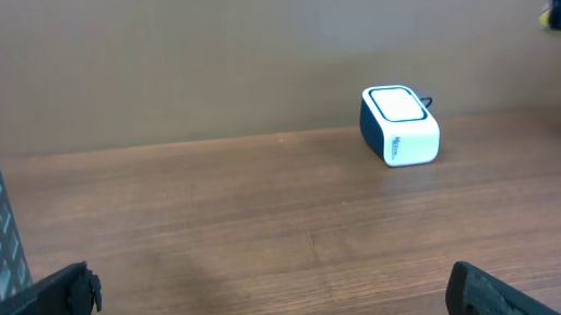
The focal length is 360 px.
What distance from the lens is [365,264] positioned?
357 millimetres

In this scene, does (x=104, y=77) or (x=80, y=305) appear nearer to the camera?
(x=80, y=305)

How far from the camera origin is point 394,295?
0.322 metres

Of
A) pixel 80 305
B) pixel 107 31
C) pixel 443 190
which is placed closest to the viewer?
pixel 80 305

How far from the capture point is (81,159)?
0.574 m

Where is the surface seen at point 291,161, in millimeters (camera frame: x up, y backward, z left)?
(-7, -554, -17)

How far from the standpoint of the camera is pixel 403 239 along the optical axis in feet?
1.279

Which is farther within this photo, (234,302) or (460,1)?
(460,1)

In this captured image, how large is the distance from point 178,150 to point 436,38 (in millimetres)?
502

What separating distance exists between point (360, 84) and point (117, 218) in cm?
46.9

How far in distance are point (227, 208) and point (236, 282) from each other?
124mm

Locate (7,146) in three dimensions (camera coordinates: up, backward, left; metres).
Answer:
(0.018, -0.577, 0.460)

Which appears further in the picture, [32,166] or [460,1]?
[460,1]

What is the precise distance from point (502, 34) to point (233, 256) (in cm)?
64.8

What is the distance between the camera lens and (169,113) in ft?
2.005

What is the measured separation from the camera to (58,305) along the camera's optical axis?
0.261ft

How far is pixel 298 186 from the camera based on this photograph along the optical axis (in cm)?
48.9

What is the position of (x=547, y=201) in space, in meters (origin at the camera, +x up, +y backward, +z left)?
(-0.055, -0.450, -0.335)

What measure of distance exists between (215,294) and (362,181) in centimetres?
26.3

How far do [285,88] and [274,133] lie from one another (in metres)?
0.088

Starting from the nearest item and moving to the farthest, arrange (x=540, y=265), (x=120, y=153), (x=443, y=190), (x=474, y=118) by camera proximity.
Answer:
(x=540, y=265) → (x=443, y=190) → (x=120, y=153) → (x=474, y=118)

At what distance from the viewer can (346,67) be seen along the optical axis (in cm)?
63.9

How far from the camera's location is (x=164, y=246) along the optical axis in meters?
0.385
